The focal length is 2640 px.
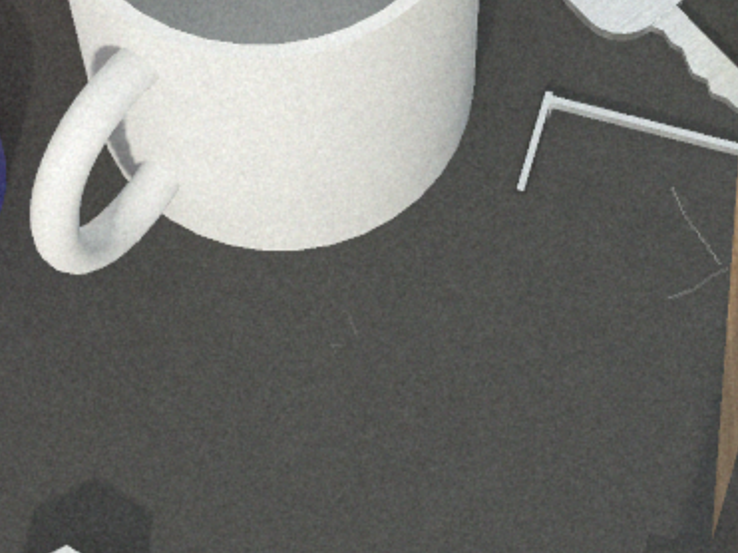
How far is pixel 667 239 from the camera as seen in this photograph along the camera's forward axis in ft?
1.964

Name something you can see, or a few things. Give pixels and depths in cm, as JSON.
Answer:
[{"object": "key", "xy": [645, 2], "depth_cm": 61.7}]

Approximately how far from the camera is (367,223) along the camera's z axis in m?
0.596

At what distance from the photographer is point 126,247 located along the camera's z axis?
57.1 cm

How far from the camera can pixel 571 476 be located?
57.8 centimetres

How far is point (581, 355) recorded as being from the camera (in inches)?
23.16

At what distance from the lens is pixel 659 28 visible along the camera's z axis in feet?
2.018

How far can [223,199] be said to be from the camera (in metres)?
0.576
